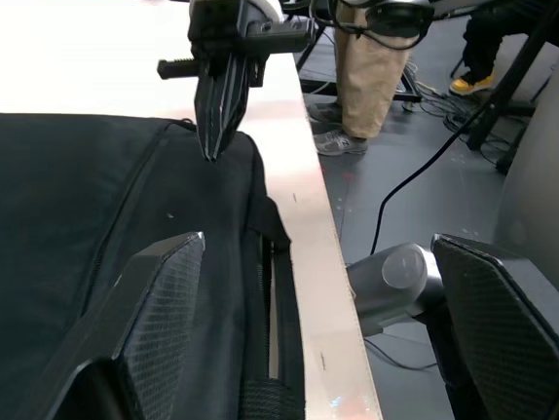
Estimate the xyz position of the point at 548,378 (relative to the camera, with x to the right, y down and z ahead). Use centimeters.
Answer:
(4.3, 2.7, 6.1)

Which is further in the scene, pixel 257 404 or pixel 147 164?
pixel 147 164

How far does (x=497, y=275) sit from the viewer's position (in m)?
0.07

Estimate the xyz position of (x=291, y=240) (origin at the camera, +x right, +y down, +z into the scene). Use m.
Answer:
(0.010, 0.024, 0.313)

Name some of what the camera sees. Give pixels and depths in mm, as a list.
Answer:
- pale grey strip (274, 311): 246 mm

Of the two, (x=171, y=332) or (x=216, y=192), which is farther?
(x=216, y=192)

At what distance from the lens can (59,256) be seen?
245mm

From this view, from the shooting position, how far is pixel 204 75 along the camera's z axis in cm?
26.9

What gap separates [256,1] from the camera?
256mm

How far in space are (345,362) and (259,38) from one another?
21.8 centimetres

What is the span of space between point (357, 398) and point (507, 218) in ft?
0.68

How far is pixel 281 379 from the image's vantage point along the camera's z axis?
0.21m

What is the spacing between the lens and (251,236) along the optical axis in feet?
0.90

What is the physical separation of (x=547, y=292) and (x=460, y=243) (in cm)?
2.6

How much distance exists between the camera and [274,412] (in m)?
0.20

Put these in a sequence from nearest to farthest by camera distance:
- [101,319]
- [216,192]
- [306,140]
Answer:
[101,319] → [216,192] → [306,140]

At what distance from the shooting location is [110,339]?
2.38 inches

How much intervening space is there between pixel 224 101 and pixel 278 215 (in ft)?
0.32
